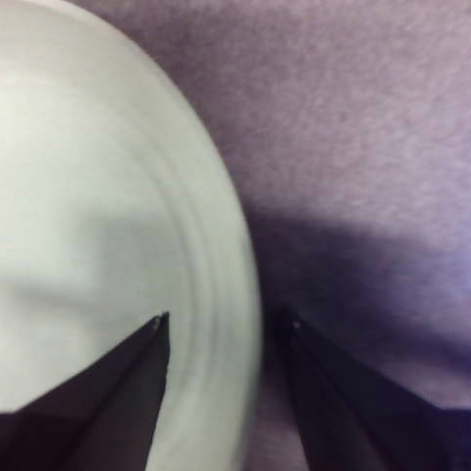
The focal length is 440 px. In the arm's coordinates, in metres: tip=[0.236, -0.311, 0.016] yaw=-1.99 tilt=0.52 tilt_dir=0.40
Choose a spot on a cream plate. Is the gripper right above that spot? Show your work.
Cream plate: pixel (74, 211)
Going straight down, the gripper lands at: (225, 326)
Gap right in the picture ≈ -0.049 m
Gap up in the picture ≈ 0.035 m
Picture right, in the arm's axes = (cos(yaw), sin(yaw)) = (cos(-1.99), sin(-1.99)) = (-0.407, -0.913)
Picture up, in the arm's axes = (-sin(yaw), cos(yaw)) = (0.913, -0.407)
Move = gap right * picture right + gap up * picture up = -0.049 * (-0.407, -0.913) + 0.035 * (0.913, -0.407) = (0.052, 0.030) m
Goal = tip + move = (0.236, -0.311) + (0.052, 0.030) = (0.288, -0.281) m
Length of the move = sqrt(0.052^2 + 0.030^2) = 0.060 m
Lined up (within 0.02 m)? 0.060 >= 0.02, so no
